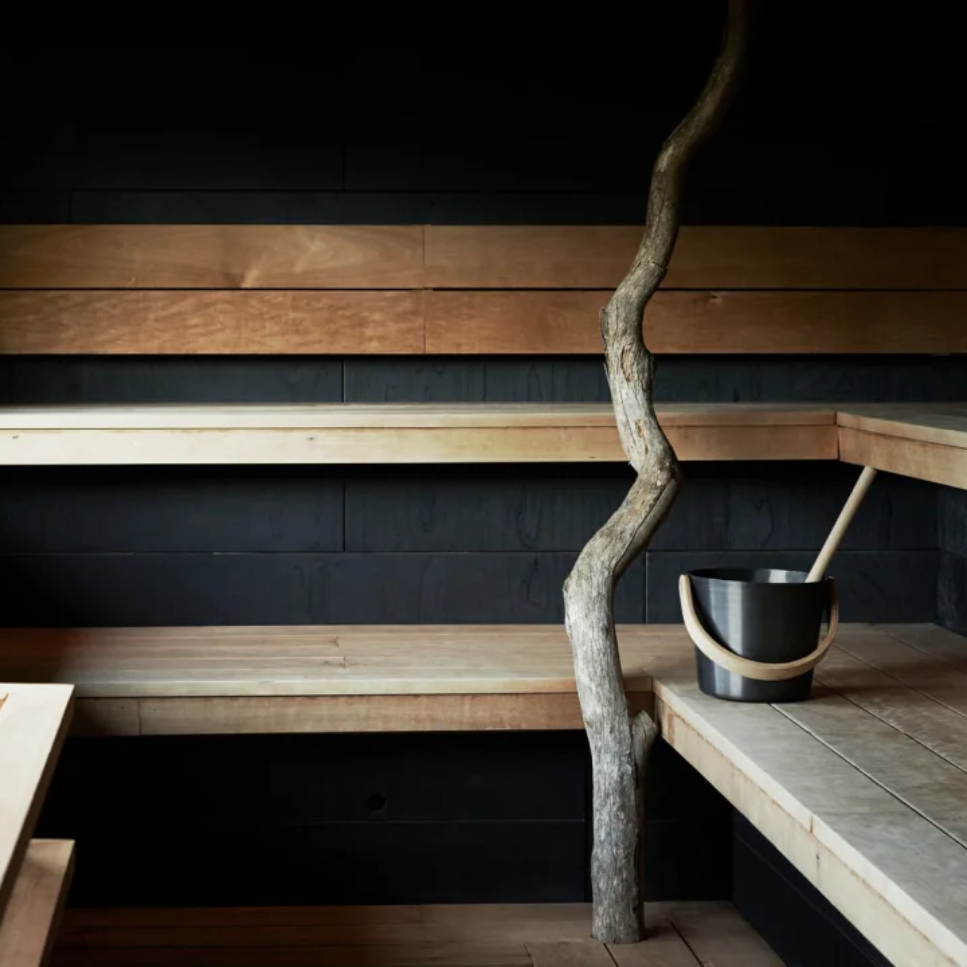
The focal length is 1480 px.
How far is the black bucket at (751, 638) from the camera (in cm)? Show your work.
Endpoints: (683, 615), (838, 616)
Physical size ≈ 28.8 cm
Apparent size = sqrt((838 - 683)^2 + (616 - 615)^2) = 155 px
Distance from the camera = focal length * physical size / apparent size = 1480 * 28.8 / 155 = 275.0 cm
